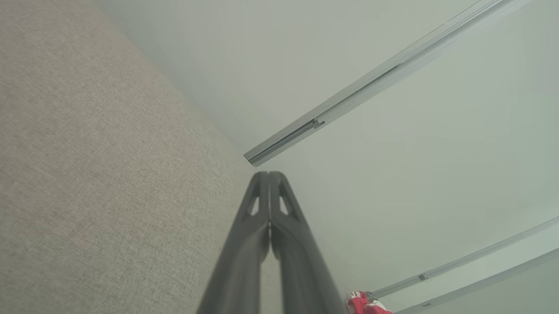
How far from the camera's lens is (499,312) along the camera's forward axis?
1023 mm

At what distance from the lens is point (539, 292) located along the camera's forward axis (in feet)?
3.162

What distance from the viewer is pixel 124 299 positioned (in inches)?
7.07

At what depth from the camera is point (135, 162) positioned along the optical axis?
25.0 centimetres

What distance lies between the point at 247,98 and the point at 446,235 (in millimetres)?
923

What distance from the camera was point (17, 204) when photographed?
0.504 feet

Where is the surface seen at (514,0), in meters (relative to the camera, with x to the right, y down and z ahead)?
(0.565, -0.377, 0.640)

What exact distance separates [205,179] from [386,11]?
0.593 metres

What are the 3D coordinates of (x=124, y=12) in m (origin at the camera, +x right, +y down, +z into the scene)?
(-0.351, -0.328, 0.598)

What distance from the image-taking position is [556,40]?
0.669m

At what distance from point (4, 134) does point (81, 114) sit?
64mm

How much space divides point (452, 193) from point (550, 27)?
55.4 centimetres

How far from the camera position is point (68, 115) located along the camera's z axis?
21.4 cm

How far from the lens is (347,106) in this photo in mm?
780

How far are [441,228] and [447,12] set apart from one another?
750 millimetres

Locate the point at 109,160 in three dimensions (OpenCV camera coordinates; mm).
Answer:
(-145, 3, 226)

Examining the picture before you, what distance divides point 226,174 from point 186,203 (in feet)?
0.372

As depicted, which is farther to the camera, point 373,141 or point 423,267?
point 423,267

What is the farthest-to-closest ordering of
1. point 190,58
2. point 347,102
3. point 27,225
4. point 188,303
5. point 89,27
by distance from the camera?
point 347,102, point 190,58, point 89,27, point 188,303, point 27,225

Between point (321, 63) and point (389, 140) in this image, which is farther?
point (389, 140)

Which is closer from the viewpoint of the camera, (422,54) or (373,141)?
(422,54)

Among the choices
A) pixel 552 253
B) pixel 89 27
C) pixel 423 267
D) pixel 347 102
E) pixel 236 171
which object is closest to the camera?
pixel 89 27

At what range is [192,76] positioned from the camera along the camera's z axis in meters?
0.693
